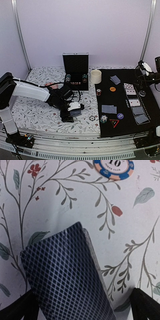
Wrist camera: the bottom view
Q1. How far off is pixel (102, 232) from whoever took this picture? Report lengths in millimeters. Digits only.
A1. 93

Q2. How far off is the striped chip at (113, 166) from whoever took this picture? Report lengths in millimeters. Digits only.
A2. 89

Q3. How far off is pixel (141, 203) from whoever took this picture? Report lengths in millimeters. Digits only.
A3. 89

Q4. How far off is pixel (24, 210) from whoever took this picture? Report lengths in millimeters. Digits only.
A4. 96

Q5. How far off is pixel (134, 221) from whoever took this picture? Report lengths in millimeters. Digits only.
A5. 91

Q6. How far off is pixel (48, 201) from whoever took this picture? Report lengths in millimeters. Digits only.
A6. 95

